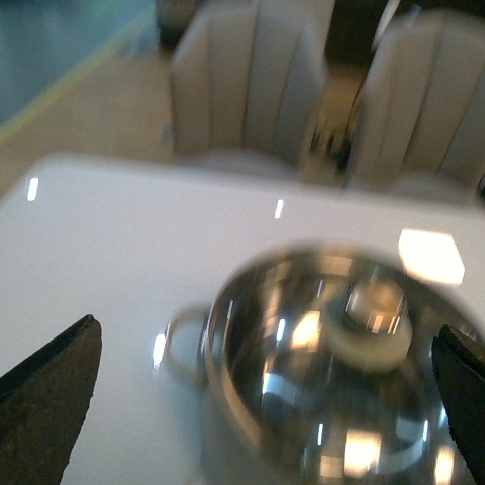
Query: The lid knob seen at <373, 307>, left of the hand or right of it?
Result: That's right.
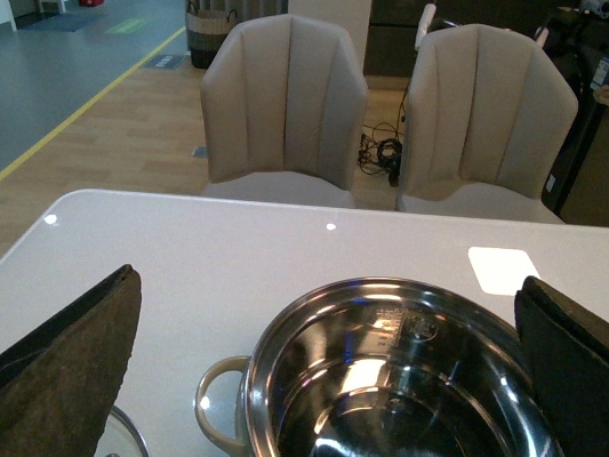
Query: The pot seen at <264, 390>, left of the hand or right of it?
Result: That's left.
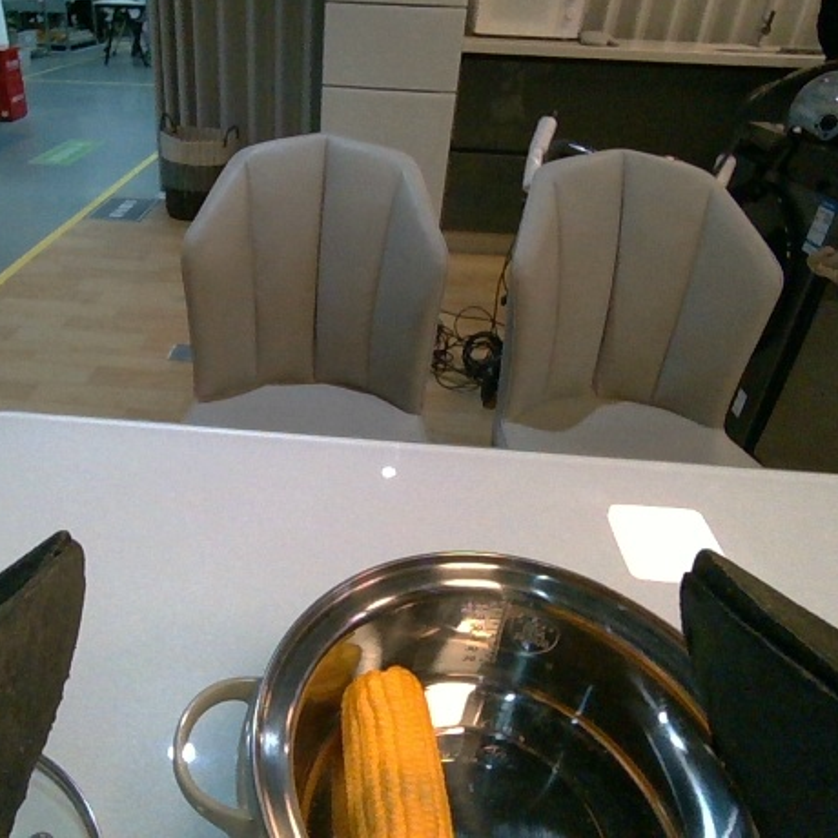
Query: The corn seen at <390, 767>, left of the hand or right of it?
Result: That's right.
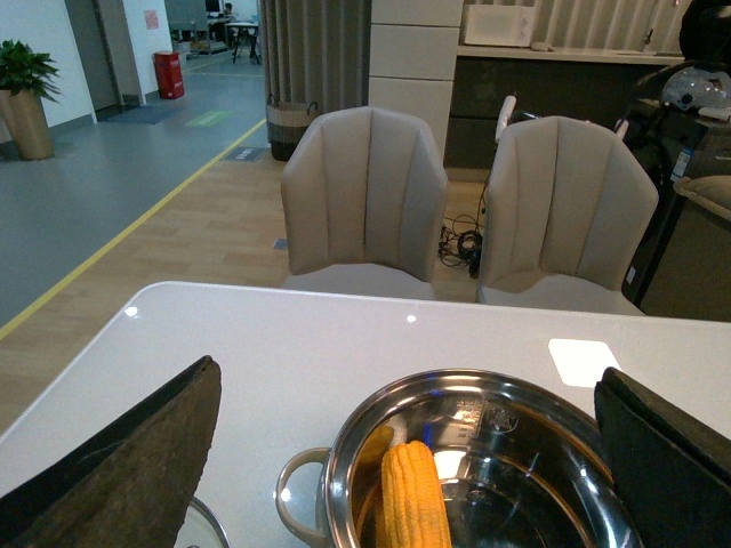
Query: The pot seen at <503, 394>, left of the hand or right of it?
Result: That's right.
